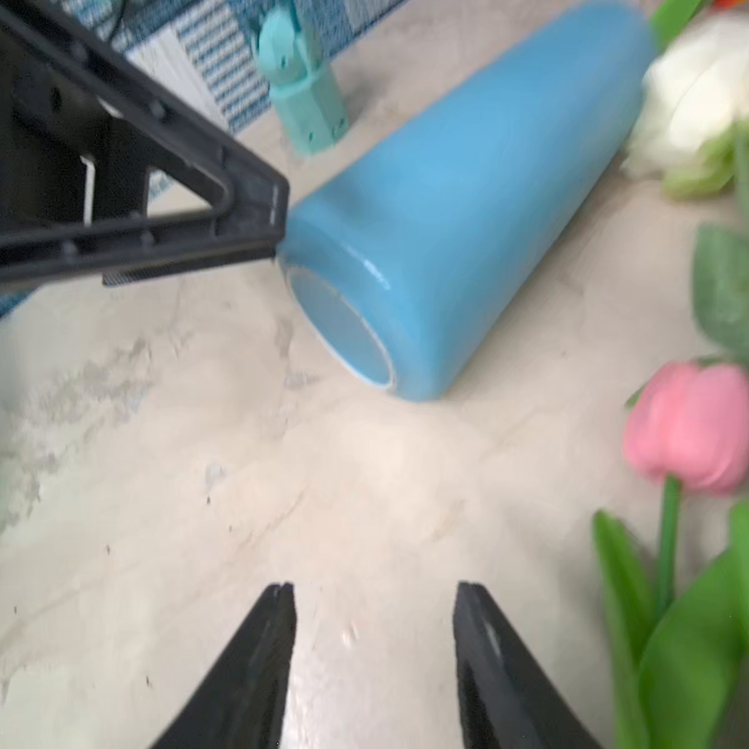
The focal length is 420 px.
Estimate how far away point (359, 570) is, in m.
0.187
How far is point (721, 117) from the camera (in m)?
0.192
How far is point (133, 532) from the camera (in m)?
0.245
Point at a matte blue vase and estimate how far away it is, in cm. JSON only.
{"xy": [414, 245], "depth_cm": 16.0}
